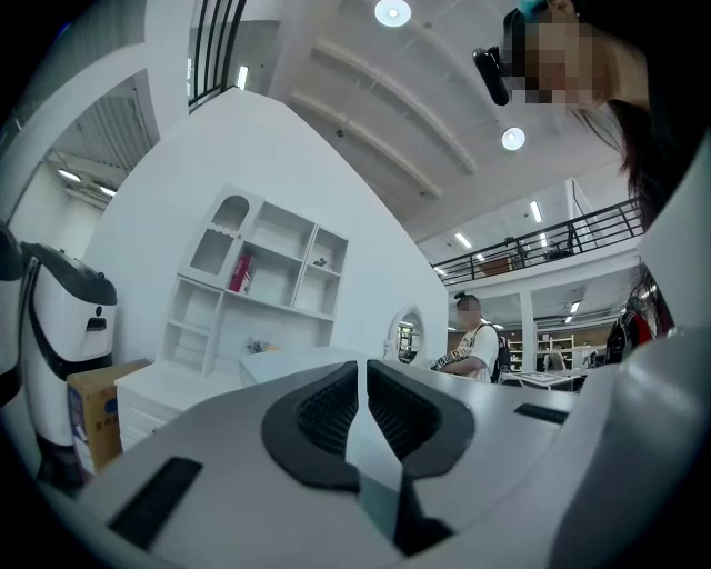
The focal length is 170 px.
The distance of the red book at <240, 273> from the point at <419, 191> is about 5.94 metres.
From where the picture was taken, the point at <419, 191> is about 5.16 metres away.
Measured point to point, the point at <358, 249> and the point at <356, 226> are 0.27 metres apart.
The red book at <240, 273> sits 0.96 metres from the camera.
